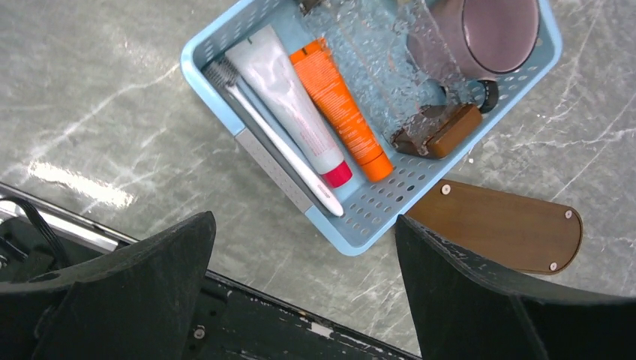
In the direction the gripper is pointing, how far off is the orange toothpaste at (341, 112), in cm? ~16.8 centimetres
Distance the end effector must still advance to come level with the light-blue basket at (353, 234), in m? ~0.071 metres
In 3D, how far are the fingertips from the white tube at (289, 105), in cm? ~17.3 centimetres
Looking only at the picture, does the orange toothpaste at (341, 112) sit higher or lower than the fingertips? higher
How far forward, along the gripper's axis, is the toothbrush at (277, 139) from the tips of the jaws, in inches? ~5.6 inches
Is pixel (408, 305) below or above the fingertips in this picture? below
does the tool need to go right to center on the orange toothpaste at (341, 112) yes
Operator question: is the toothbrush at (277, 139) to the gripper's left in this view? yes
